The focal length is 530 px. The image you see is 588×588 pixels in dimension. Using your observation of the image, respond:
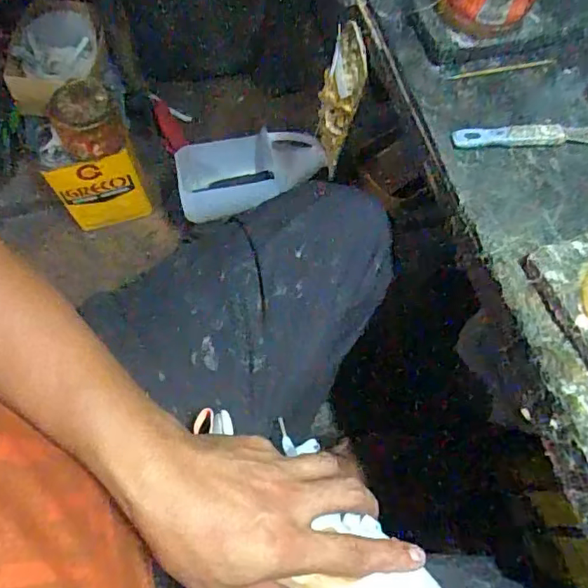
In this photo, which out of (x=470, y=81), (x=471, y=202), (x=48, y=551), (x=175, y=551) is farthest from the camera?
(x=470, y=81)

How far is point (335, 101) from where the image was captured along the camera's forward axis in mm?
610

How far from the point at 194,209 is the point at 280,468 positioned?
66.1 cm

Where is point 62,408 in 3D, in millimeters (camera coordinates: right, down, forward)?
(-136, 65, 306)

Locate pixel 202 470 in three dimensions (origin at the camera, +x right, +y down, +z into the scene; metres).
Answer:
(-0.055, 0.102, 0.322)

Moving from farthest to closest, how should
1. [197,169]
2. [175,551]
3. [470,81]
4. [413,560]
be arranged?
[197,169]
[470,81]
[413,560]
[175,551]

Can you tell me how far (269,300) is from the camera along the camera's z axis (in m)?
0.47

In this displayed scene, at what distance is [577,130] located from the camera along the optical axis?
45.6 centimetres

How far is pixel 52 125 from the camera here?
0.84m

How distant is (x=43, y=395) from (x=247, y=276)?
208 mm

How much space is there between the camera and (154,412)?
0.33m

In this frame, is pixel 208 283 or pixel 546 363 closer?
pixel 546 363

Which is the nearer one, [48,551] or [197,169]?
[48,551]

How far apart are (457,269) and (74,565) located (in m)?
0.33

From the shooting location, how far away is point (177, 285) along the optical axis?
45.6 cm

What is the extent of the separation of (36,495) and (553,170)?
0.43 meters

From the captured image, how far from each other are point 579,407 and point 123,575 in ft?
0.98

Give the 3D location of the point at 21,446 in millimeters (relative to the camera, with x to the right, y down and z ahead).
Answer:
(-149, 82, 286)

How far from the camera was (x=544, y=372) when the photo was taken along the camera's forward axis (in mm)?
383

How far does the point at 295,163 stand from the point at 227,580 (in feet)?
2.45

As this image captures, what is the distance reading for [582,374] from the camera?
37.7cm

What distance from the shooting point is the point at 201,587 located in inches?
12.39

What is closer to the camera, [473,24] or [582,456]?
[582,456]
